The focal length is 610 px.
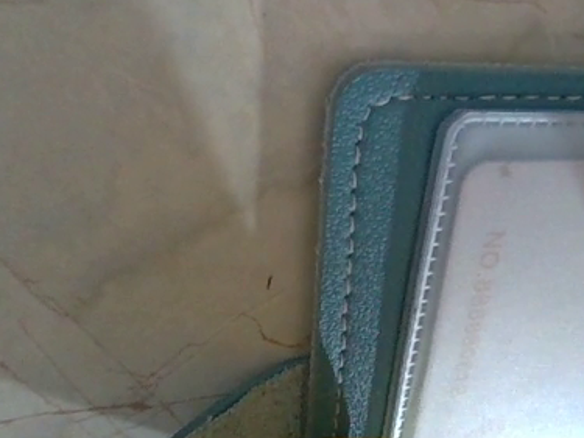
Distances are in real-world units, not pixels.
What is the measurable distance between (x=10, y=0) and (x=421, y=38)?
42mm

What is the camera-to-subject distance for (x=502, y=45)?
0.072 m

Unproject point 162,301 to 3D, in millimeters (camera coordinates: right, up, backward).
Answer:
(-16, -10, -77)

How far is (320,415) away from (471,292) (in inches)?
1.08

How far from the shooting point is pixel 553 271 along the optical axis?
0.082m

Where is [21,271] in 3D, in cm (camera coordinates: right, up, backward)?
(-3.0, -0.6, -7.1)

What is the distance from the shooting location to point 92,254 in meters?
0.072

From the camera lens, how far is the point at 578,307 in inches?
3.38

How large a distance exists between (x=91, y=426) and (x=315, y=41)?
5.8cm

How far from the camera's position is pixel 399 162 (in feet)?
0.235

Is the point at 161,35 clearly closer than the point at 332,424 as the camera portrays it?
Yes

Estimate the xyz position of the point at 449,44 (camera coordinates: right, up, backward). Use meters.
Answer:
(0.018, 0.020, -0.071)

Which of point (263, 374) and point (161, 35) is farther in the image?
point (263, 374)

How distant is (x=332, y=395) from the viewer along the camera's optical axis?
8.5cm

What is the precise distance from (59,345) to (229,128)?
0.111 feet

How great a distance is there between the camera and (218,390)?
0.086 metres

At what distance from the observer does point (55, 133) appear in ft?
0.213

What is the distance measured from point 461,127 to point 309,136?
0.70 inches

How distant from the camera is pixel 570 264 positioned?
0.270ft
